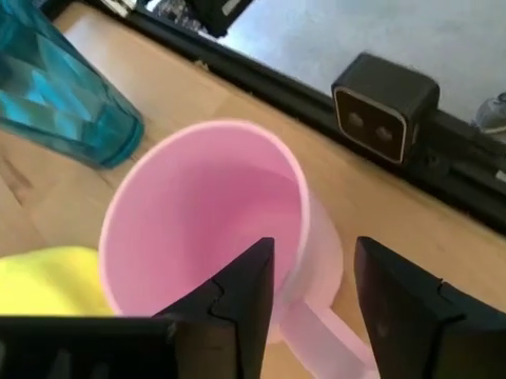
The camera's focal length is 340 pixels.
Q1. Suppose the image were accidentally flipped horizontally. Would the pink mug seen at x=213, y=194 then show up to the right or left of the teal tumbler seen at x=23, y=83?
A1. left

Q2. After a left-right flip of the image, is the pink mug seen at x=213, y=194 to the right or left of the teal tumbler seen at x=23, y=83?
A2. left

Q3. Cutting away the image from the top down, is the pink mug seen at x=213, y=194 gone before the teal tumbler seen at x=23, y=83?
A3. no

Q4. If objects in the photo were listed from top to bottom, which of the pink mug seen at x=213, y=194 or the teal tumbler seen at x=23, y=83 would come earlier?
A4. the teal tumbler

